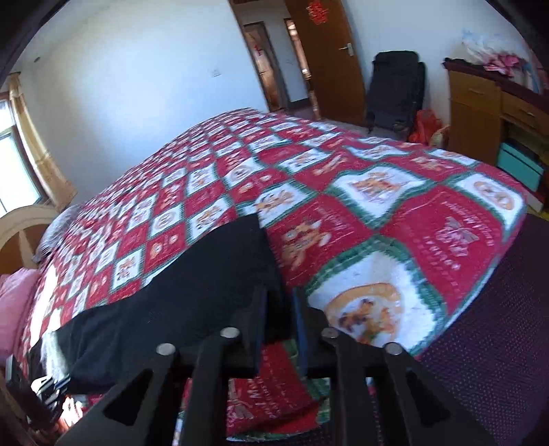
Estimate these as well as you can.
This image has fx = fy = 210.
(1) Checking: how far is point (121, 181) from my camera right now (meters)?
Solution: 1.009 m
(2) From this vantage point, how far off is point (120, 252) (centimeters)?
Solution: 36.9 cm
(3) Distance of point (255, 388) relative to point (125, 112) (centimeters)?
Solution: 259.6 cm
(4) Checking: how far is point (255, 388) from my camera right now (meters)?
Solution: 0.101 m
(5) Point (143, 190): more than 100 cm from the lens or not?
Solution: no
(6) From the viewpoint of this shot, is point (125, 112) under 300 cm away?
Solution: yes
